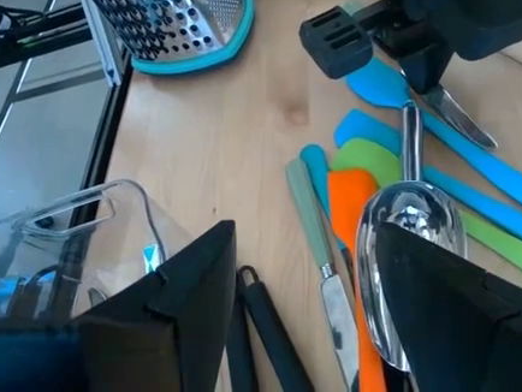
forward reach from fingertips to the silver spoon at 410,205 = 6 inches
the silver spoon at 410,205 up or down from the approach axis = down
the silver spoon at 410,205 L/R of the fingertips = right
